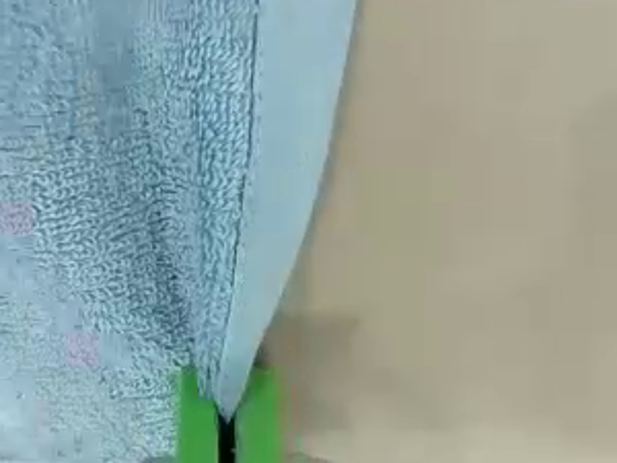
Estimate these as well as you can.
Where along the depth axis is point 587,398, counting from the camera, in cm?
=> 16.9cm
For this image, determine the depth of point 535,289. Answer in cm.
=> 15.5cm
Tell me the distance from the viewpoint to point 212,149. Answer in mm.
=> 133mm
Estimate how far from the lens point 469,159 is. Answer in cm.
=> 14.2cm
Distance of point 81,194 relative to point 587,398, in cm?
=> 12.4cm
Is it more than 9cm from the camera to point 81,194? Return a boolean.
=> True
